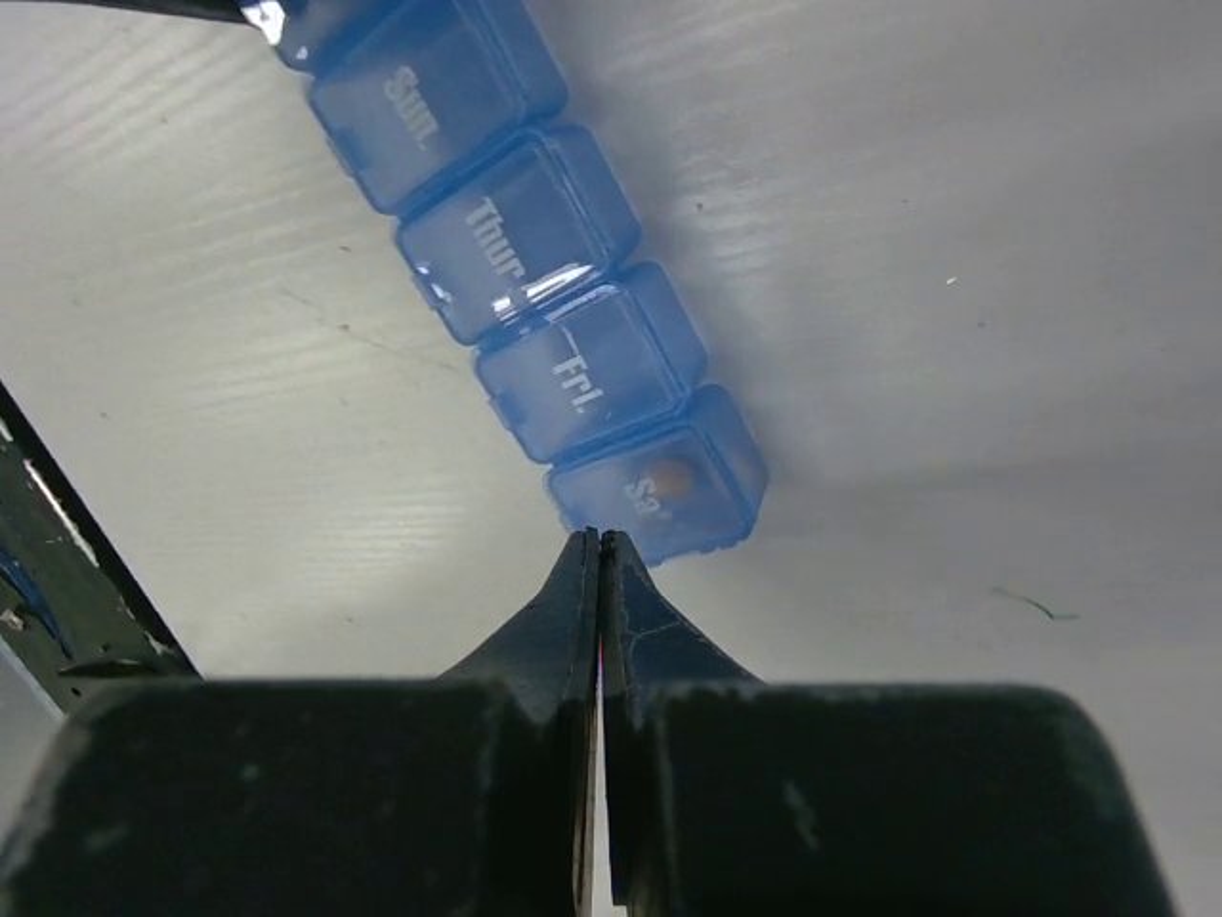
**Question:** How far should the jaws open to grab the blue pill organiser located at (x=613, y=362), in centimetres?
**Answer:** 2.7 centimetres

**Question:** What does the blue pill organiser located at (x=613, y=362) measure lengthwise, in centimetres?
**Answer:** I make the blue pill organiser located at (x=613, y=362) about 4.3 centimetres.

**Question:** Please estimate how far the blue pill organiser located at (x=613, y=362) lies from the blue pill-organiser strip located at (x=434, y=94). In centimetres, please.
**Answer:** Estimated: 5.6 centimetres.

